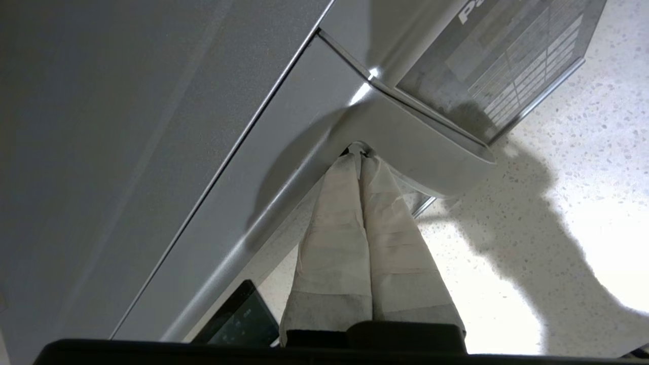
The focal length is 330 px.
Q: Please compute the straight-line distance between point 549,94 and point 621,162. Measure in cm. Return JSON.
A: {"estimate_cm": 7.8}
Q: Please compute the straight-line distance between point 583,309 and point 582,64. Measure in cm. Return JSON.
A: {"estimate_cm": 20.9}
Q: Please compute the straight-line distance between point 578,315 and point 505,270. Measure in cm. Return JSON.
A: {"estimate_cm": 6.5}
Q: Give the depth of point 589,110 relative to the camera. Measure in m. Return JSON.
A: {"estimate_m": 0.266}
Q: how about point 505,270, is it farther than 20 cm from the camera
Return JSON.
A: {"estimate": true}
